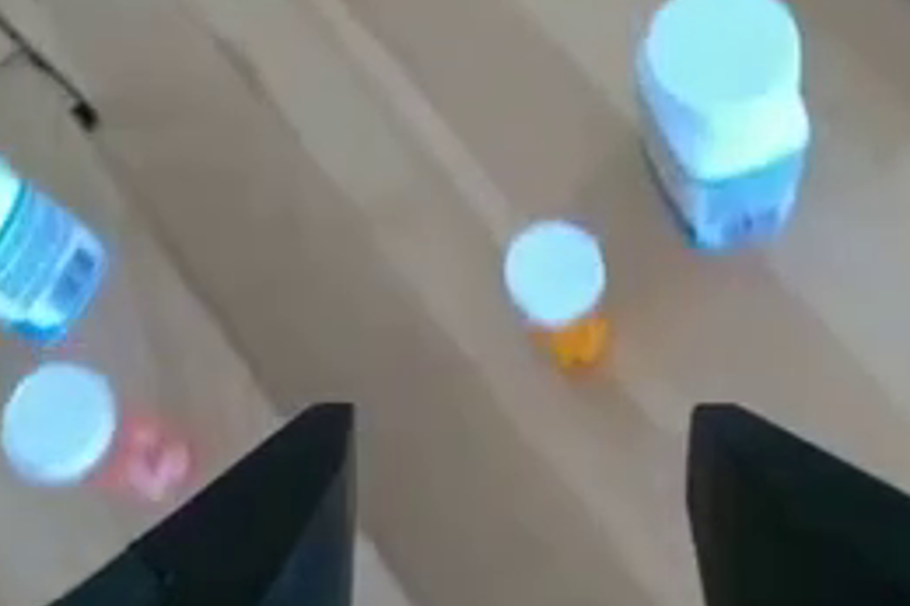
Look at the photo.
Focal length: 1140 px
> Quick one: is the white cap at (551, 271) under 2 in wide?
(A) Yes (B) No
A
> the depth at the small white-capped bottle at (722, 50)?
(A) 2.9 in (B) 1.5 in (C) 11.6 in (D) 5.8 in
C
